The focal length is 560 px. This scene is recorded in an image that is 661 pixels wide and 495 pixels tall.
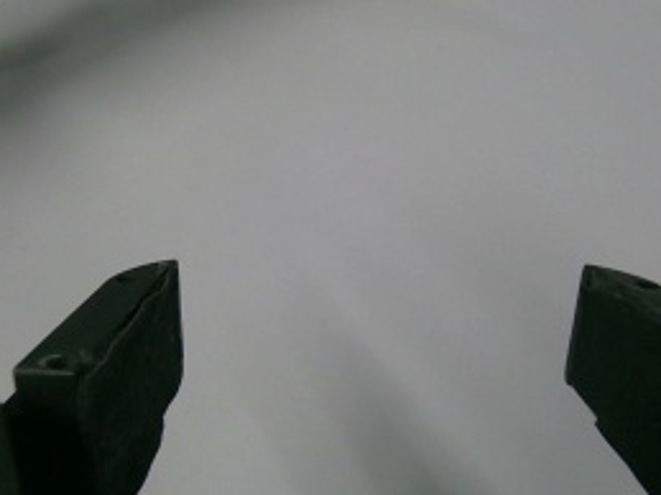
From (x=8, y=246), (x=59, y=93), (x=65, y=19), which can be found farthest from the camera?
(x=65, y=19)

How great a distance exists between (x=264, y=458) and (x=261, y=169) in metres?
0.13

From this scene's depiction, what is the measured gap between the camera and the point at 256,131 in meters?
0.28

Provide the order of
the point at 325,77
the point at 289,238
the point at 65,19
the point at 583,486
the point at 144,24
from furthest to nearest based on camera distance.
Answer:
the point at 65,19, the point at 144,24, the point at 325,77, the point at 289,238, the point at 583,486

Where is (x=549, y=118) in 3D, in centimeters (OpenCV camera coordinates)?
(9.5, -5.6, 24.2)

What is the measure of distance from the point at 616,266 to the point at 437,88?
12.4cm

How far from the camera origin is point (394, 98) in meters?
0.27

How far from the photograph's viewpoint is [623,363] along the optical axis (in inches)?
3.44

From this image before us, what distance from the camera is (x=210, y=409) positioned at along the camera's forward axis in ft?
0.61

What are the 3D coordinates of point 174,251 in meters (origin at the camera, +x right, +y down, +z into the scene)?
(-0.066, 0.002, 0.235)

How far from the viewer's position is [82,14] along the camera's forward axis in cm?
39.8

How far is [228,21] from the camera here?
1.152 feet

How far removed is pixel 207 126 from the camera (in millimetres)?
285

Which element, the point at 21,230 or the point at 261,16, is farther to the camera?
the point at 261,16

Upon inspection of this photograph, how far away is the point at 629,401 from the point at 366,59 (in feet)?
0.80

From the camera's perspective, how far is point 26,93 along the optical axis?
34.2 centimetres

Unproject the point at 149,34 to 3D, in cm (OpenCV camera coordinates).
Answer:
(-11.8, -13.9, 36.0)

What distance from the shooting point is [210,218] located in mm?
243

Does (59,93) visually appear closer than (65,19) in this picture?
Yes

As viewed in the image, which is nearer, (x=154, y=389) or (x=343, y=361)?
(x=154, y=389)

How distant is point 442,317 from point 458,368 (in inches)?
0.78

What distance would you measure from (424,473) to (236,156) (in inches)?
6.60
